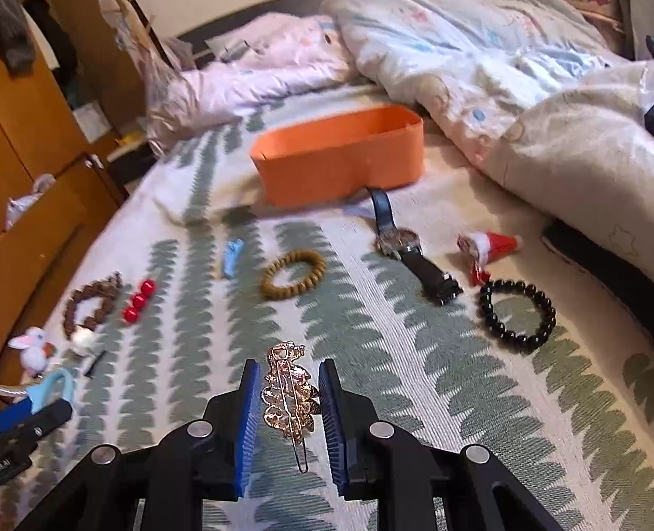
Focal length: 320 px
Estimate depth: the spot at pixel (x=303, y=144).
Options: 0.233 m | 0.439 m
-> 0.439 m
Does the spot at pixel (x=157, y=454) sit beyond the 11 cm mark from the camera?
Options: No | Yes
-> No
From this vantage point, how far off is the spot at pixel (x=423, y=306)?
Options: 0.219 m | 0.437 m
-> 0.219 m
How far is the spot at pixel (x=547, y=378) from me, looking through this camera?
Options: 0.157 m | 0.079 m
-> 0.157 m
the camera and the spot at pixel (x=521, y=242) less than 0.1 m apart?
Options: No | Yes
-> No
